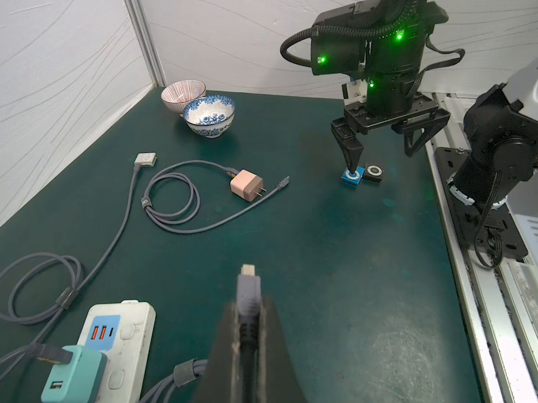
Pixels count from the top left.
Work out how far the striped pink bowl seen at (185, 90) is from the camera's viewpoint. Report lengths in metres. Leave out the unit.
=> 0.651
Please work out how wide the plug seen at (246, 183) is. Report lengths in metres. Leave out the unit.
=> 0.051
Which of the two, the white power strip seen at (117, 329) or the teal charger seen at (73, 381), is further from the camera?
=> white power strip
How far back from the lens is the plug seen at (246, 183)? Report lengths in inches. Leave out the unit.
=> 16.7
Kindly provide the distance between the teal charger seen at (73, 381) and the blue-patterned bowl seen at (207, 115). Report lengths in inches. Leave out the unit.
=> 19.4
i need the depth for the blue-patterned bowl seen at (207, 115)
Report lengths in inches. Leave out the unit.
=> 23.3
